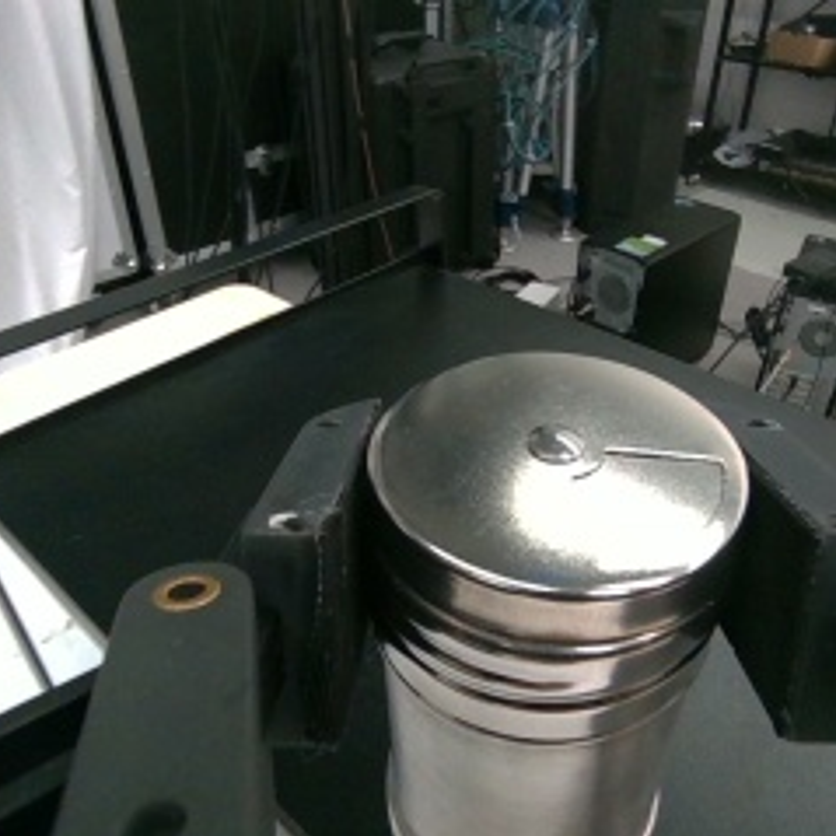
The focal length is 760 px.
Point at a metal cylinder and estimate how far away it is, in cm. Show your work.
Location: (561, 473)
Opposite edges: (379, 596), (718, 596)
Span in the image = 718 - 379 = 339 px
True span ≈ 3.4 cm
Depth = focal length * true span / span in the image = 760 * 3.4 / 339 = 7.6 cm
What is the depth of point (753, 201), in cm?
268.9
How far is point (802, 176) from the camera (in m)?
2.53
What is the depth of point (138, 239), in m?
1.84
